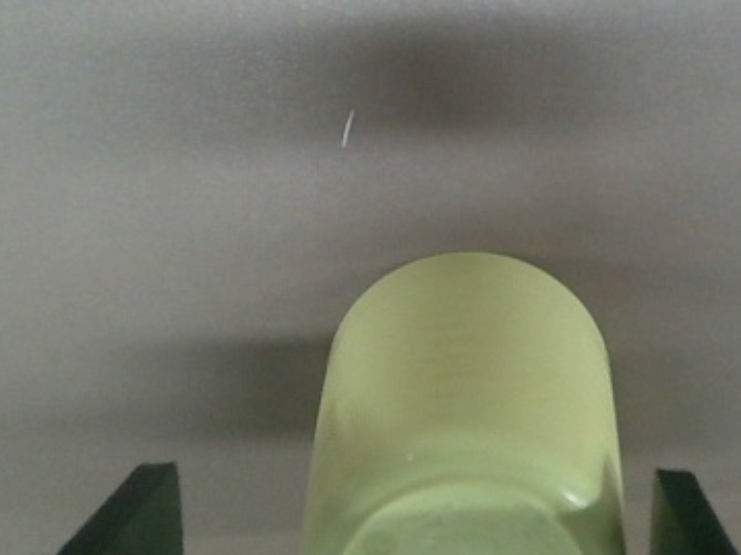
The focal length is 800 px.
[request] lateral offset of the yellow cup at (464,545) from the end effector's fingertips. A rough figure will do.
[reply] Estimate: 8 mm right.
